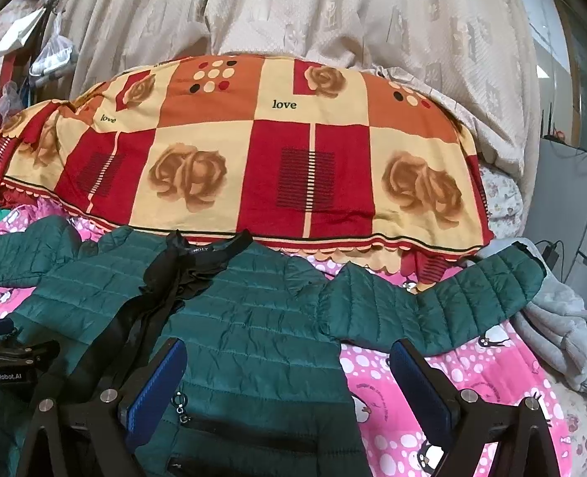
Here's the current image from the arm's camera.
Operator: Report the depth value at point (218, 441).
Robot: roughly 5.7 inches
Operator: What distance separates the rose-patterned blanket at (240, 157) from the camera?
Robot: roughly 21.1 inches
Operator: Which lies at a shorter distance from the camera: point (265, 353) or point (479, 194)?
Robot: point (265, 353)
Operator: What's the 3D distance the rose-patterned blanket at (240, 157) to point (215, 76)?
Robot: roughly 10.9 inches
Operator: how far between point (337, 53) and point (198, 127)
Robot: roughly 22.2 inches
